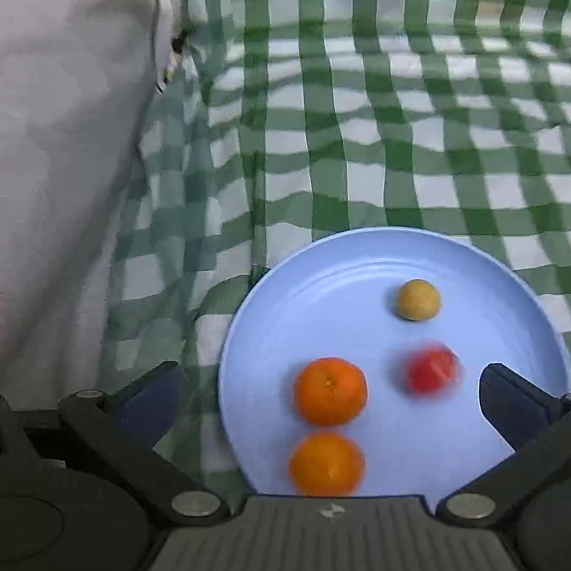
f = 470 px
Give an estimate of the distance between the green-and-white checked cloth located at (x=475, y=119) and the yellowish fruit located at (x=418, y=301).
21 cm

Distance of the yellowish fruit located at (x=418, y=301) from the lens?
27 cm

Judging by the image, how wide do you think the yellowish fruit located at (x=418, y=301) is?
3 cm

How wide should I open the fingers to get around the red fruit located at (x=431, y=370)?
3 cm

